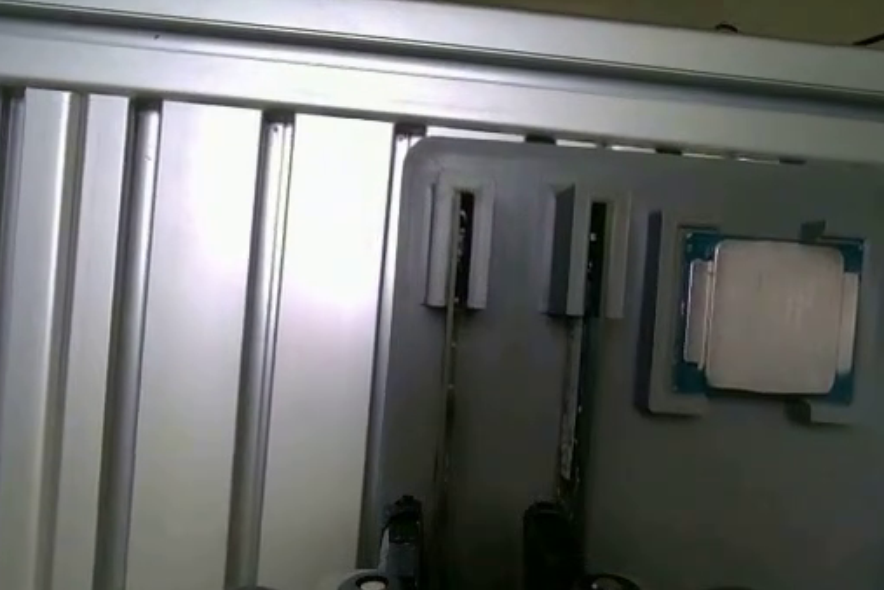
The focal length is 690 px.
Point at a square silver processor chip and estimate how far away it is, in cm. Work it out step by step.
Pixel: (771, 309)
Edge pixels: (685, 310), (854, 323)
Span in the image = √((854 - 685)² + (323 - 310)²) = 169 px
Physical span ≈ 4.8 cm
Depth = focal length · physical span / span in the image = 690 · 4.8 / 169 = 19.6 cm
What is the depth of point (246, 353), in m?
0.208
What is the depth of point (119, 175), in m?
0.204
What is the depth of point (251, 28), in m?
0.203
